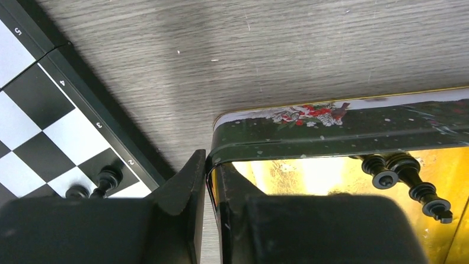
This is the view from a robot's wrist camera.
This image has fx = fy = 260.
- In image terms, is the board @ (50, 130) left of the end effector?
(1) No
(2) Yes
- 2
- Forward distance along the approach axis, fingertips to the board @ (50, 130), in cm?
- 2.0 centimeters
